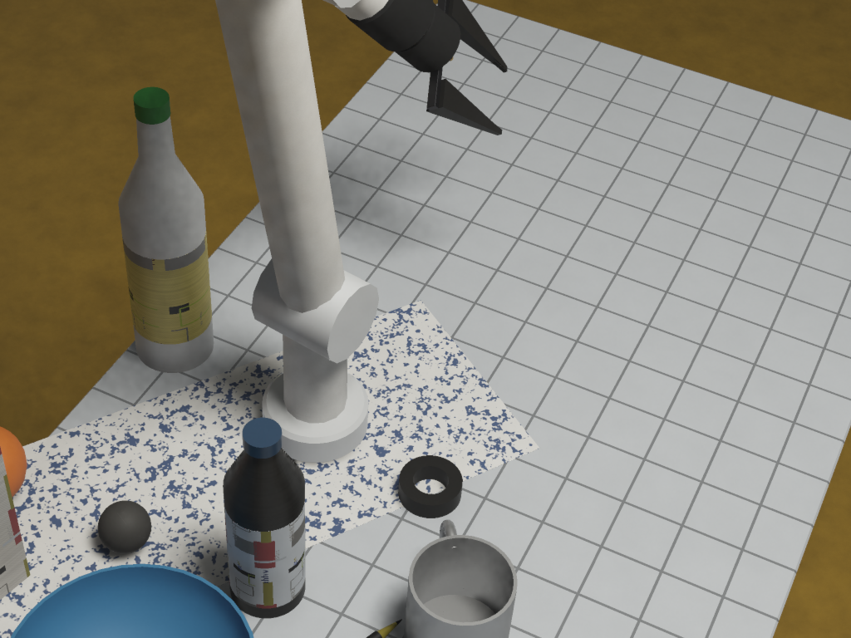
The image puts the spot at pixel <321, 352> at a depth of 1.24 meters.
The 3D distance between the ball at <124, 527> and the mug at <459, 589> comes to 0.29 meters.
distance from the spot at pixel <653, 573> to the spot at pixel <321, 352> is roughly 0.35 meters
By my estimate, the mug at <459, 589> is 1.25 meters from the camera.
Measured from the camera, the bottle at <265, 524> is 1.14 meters away.
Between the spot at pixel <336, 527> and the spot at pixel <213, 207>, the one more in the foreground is the spot at pixel <336, 527>.
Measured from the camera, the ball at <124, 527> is 1.24 meters away.
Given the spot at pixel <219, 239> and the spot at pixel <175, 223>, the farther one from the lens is the spot at pixel <219, 239>.
